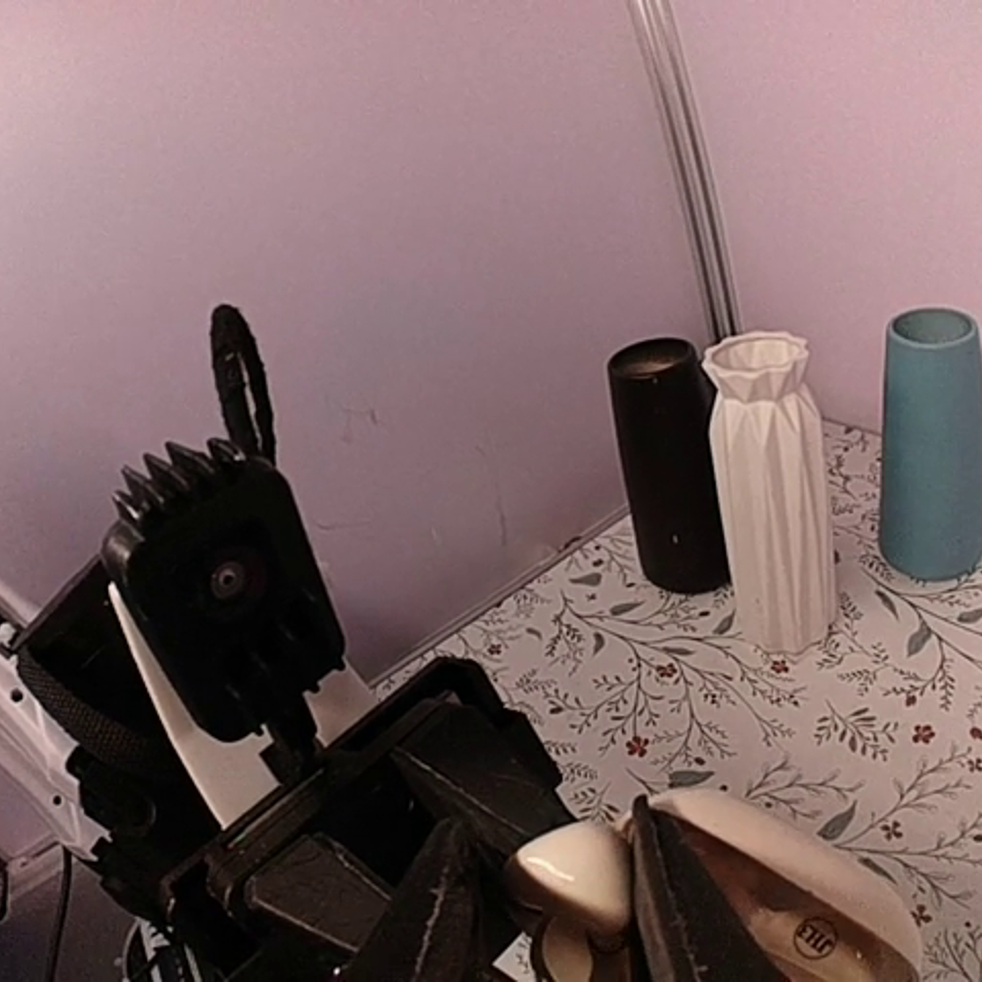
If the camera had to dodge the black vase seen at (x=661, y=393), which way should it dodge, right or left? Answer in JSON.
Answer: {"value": "left"}
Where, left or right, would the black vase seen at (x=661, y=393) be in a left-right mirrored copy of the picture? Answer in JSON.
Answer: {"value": "left"}
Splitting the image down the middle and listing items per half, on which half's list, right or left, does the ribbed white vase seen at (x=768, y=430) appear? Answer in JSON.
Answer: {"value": "right"}
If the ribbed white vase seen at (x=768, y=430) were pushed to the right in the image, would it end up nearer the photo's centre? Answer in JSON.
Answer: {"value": "no"}
